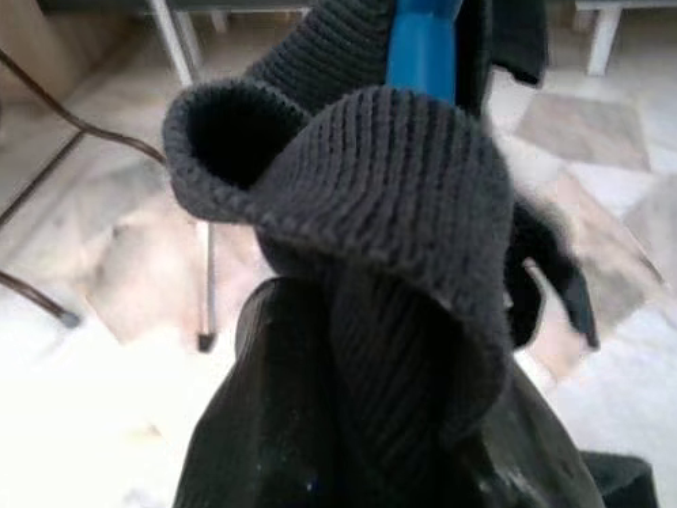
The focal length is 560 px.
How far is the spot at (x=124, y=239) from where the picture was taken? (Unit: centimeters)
About 115.8 cm

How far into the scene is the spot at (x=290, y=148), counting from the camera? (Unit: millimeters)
About 70 mm

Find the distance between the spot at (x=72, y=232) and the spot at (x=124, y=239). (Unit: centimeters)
About 13.2 cm

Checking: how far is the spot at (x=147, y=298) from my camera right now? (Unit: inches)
About 40.7 in

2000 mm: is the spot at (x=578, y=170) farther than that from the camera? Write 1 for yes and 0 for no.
0

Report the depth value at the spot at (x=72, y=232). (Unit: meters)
About 1.188 m

